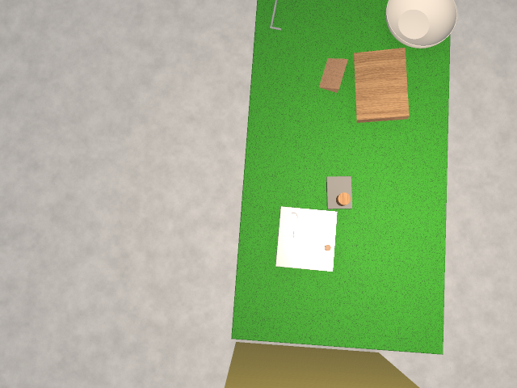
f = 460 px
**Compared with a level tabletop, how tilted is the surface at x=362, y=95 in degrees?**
12

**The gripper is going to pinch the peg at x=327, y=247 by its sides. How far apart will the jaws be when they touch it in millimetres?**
16

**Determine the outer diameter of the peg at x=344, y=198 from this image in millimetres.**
31

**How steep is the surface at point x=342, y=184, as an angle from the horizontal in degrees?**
0

